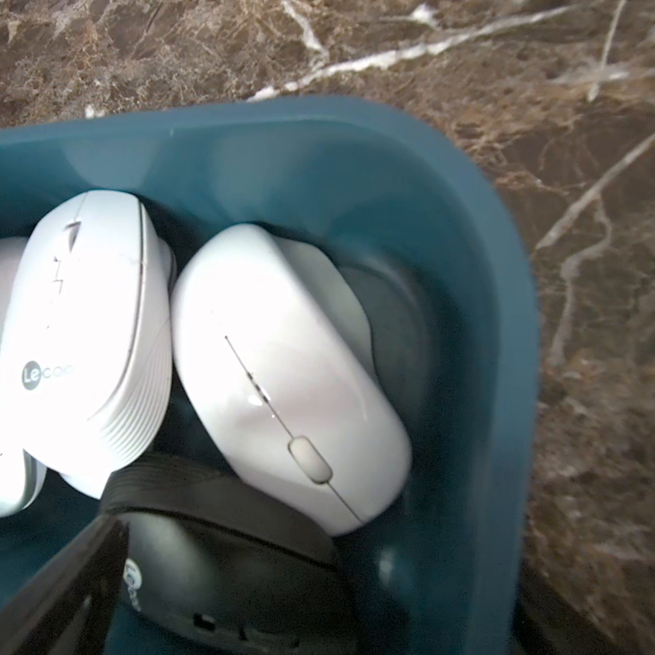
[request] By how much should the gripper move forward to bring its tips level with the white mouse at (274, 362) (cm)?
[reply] 2.8
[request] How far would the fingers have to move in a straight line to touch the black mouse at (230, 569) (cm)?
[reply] 1.7
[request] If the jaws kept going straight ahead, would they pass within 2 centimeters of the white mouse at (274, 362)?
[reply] No
